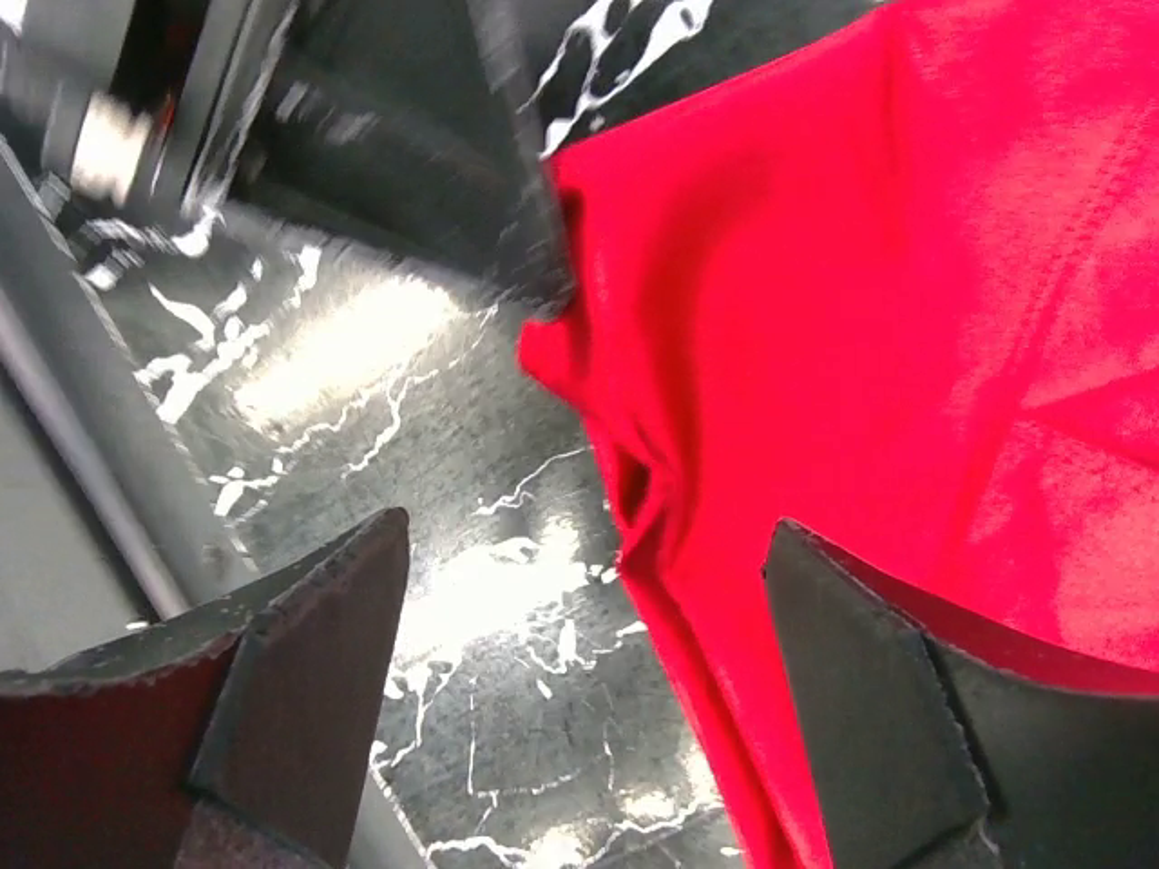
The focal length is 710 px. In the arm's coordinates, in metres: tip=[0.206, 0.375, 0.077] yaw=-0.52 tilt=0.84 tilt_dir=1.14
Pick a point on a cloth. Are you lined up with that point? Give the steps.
Cloth: at (862, 317)
Where the gripper would land if lowered vertically: (602, 499)
Offset right in the image ≈ 0.073 m
Offset up in the image ≈ 0.051 m
Image right, in the arm's axes = (cos(yaw), sin(yaw)) = (cos(-0.52), sin(-0.52)) = (0.868, -0.497)
Image up, in the arm's axes = (-sin(yaw), cos(yaw)) = (0.497, 0.868)
Move = offset right * image right + offset up * image up = 0.073 * (0.868, -0.497) + 0.051 * (0.497, 0.868) = (0.089, 0.008) m
Goal = tip + move = (0.206, 0.375) + (0.089, 0.008) = (0.295, 0.383) m
Length of the move = sqrt(0.089^2 + 0.008^2) = 0.089 m
Lined up (within 0.02 m)? 0.089 >= 0.02, so no
